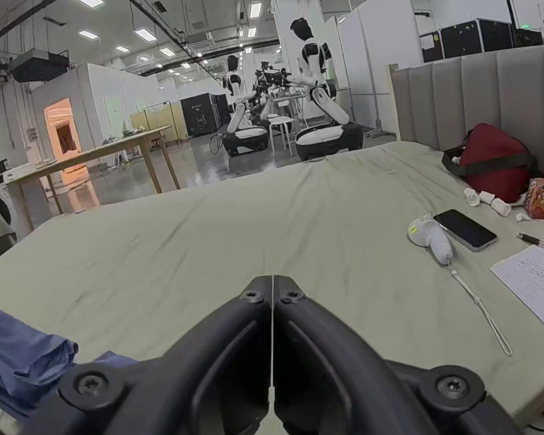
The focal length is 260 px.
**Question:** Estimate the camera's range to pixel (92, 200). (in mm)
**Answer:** 3676mm.

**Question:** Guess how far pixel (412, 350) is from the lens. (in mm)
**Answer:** 276mm.

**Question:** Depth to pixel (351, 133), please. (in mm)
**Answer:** 2392mm.

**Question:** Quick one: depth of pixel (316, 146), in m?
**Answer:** 2.45m.

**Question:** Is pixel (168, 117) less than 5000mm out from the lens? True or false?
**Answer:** False.

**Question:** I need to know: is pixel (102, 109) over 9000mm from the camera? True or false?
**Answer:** False.

